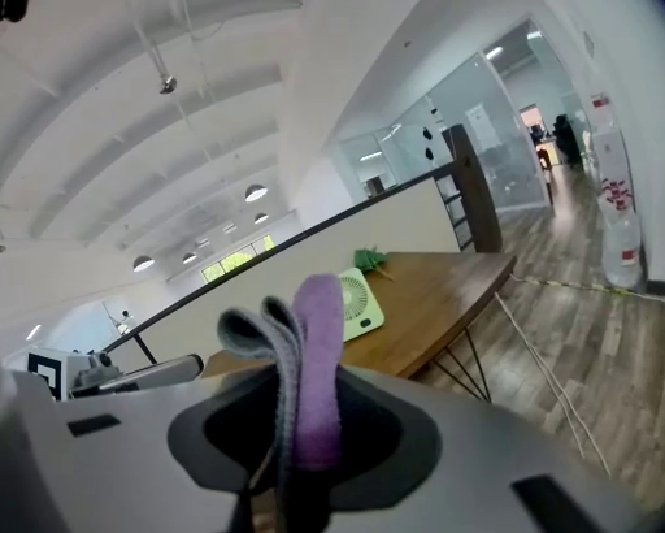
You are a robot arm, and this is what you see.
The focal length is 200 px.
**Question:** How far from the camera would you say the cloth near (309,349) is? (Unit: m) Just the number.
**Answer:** 0.094

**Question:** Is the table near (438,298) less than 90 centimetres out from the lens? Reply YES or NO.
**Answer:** YES.

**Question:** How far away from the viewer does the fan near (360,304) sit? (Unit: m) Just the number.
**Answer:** 0.472

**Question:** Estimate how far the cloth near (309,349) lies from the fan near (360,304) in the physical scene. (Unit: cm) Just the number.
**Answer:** 39.0

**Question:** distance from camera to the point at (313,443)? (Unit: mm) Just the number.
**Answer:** 70

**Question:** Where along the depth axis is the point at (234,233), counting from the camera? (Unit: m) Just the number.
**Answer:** 5.225

